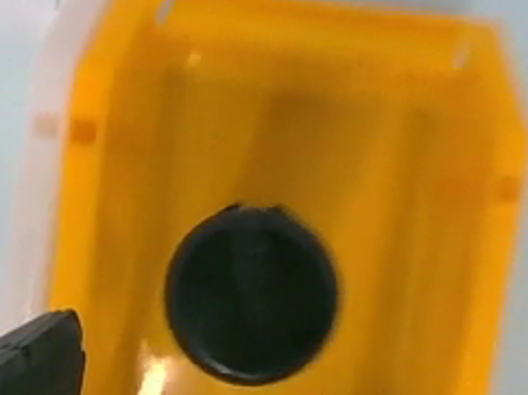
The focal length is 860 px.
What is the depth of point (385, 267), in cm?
30.3
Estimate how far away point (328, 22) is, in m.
0.276
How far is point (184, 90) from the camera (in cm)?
29.6
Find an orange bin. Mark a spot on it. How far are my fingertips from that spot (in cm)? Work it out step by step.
Where the fingertips would meet: at (326, 327), depth: about 14.9 cm
Orange bin: at (291, 175), depth: about 30.0 cm
Forward = object depth - fingertip depth = 30.0 - 14.9 = 15.1 cm
Right of the fingertips: about -1.3 cm
Down from the fingertips: about -3.6 cm
Distance = sqrt(forward^2 + right^2 + down^2) = sqrt(15.1^2 + (-1.3)^2 + (-3.6)^2) = 15.6 cm
